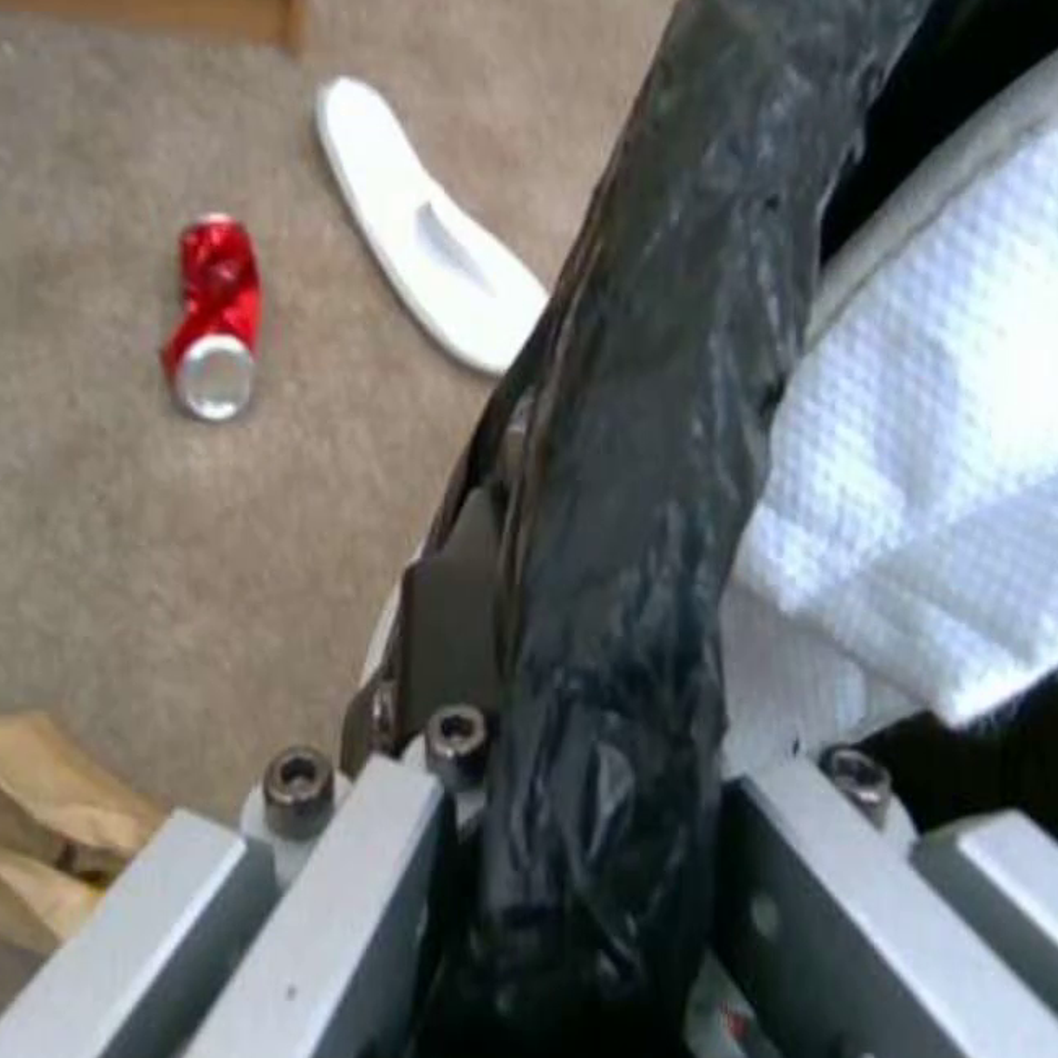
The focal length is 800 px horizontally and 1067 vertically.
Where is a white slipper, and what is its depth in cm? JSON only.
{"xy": [458, 279], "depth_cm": 64.3}
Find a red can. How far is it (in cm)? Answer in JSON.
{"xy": [209, 360], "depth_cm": 54.0}
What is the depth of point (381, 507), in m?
0.57
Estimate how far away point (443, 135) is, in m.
0.75
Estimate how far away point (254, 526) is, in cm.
54.0
